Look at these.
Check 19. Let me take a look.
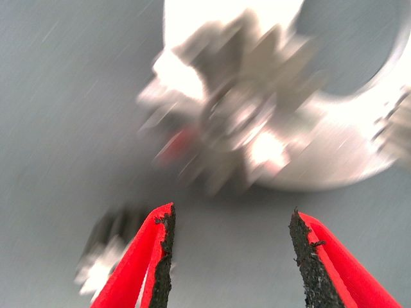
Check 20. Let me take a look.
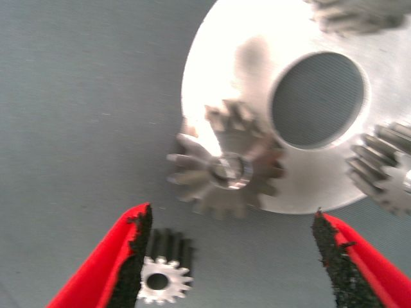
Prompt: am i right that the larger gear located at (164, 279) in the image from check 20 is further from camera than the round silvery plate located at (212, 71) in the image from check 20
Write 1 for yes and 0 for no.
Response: 1

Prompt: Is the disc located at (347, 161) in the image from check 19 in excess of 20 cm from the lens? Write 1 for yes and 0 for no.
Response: 0

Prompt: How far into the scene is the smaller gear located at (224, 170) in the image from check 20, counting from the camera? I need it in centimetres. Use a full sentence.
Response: The camera is 11.3 cm from the smaller gear located at (224, 170) in the image from check 20.

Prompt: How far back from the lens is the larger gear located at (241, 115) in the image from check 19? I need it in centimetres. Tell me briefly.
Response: Somewhere near 7.6 cm.

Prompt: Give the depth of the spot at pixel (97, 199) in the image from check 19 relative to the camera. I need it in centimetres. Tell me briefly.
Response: Roughly 12.4 cm from the viewpoint.

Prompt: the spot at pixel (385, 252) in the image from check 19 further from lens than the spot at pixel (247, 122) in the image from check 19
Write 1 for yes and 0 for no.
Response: 1

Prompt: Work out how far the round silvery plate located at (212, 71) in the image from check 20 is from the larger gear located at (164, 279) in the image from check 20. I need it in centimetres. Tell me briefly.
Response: 13.1 cm

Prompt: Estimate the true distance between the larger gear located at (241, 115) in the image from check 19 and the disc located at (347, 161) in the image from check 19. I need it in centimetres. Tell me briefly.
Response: About 7.7 cm.

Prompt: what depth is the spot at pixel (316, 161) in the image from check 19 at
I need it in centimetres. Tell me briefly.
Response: Its depth is about 12.1 cm.

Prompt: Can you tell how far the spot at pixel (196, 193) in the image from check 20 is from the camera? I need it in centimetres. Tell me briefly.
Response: 11.3 cm from the camera.

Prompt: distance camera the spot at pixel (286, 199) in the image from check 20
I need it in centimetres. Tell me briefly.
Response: Estimated at 15.6 cm.

